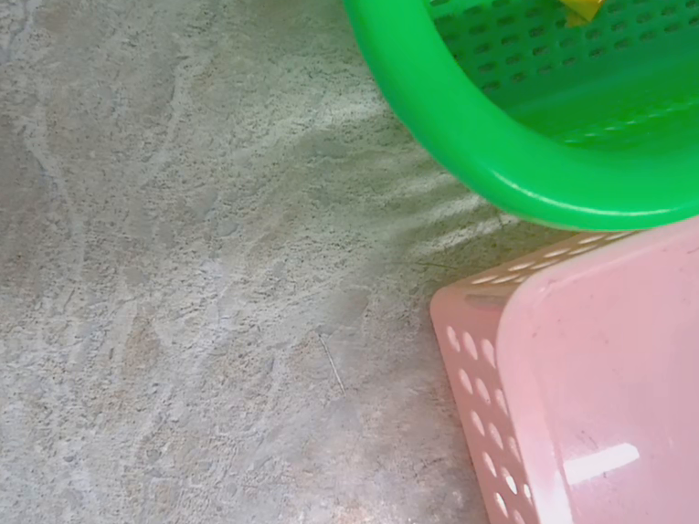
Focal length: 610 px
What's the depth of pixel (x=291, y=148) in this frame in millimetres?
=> 217 millimeters
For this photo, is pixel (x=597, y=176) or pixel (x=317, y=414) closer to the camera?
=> Pixel (x=597, y=176)
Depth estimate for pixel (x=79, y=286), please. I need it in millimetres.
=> 201 millimeters
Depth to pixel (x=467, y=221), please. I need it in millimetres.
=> 232 millimeters
